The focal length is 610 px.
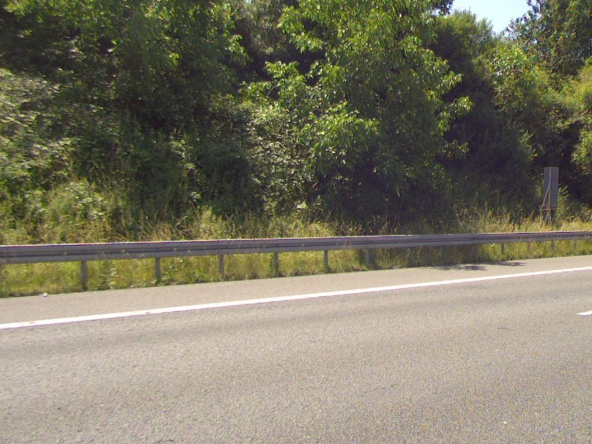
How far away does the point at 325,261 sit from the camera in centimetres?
1482

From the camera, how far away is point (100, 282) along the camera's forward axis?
12.0m

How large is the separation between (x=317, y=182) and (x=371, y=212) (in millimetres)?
2176

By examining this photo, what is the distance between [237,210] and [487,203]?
34.4ft

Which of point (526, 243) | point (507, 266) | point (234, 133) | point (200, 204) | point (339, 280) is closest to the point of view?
point (339, 280)

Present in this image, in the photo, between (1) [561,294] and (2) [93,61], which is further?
(2) [93,61]

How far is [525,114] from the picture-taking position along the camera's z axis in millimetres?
28572

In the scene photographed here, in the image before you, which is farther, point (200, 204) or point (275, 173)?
point (275, 173)

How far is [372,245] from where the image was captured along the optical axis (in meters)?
15.5

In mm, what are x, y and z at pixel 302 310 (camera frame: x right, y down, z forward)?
(113, 1221, 8952)

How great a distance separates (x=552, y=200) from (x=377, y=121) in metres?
8.99

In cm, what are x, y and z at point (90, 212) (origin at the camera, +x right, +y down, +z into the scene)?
(-449, -21, 1470)

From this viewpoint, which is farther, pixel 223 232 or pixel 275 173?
pixel 275 173

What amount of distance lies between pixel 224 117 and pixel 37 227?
32.1 ft

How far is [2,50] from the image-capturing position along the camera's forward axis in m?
19.4

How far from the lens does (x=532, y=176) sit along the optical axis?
27850 mm

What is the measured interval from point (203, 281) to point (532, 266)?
329 inches

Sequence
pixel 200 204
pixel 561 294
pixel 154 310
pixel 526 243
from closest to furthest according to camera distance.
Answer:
pixel 154 310 → pixel 561 294 → pixel 200 204 → pixel 526 243

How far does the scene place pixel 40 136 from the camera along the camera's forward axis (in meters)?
16.6

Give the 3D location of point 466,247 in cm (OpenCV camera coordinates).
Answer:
(510, 73, 1789)

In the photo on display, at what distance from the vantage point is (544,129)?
2860 centimetres

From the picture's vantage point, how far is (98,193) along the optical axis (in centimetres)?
1539

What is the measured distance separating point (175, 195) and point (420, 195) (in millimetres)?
9631
